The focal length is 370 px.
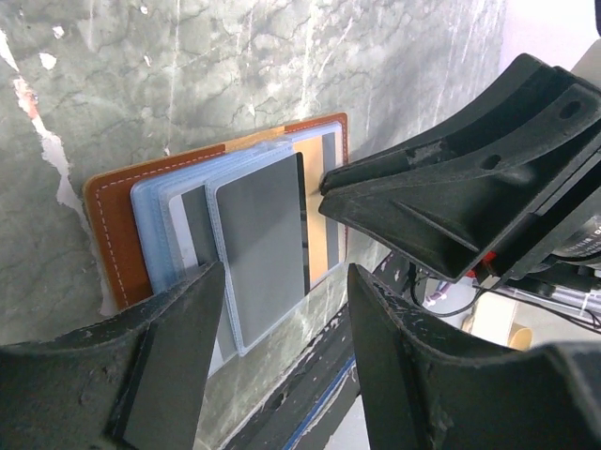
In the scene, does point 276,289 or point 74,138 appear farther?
point 276,289

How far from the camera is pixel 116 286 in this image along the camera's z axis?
130mm

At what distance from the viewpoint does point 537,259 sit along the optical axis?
0.173 metres

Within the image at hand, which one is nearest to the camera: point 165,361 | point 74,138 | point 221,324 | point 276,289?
point 165,361

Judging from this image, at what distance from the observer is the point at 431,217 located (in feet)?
0.592

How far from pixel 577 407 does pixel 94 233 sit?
0.129m

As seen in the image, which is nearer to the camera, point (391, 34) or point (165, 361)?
point (165, 361)

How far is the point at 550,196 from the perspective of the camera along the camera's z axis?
155mm

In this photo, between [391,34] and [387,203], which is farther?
[391,34]

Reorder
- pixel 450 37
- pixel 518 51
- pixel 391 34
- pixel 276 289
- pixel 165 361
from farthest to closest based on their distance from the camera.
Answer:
1. pixel 518 51
2. pixel 450 37
3. pixel 391 34
4. pixel 276 289
5. pixel 165 361

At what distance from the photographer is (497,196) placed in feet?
0.562

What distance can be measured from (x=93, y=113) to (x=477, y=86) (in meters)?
0.473

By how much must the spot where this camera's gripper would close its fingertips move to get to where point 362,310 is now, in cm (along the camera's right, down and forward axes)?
(1.8, 0.8, -3.3)

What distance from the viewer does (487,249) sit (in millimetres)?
174

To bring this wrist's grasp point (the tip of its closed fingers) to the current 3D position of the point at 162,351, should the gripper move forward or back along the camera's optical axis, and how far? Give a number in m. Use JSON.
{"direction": "back", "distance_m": 0.064}

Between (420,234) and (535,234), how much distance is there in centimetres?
5.2

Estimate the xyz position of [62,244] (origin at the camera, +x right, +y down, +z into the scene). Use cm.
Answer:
(-7.5, 0.5, 11.5)

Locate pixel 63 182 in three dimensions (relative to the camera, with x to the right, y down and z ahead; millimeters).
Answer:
(-72, -14, 111)

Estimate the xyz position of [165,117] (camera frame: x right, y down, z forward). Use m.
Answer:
(-0.049, -0.040, 0.134)

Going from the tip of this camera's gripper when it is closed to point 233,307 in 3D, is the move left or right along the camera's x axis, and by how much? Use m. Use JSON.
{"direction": "left", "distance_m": 0.031}

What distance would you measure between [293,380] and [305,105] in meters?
0.177

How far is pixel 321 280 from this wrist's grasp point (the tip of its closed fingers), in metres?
0.086

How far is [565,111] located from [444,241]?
77mm

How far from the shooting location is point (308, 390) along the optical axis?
269 mm

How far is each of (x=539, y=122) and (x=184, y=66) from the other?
0.470 feet

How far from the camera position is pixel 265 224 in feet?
0.562

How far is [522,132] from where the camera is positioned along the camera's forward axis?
0.154 meters
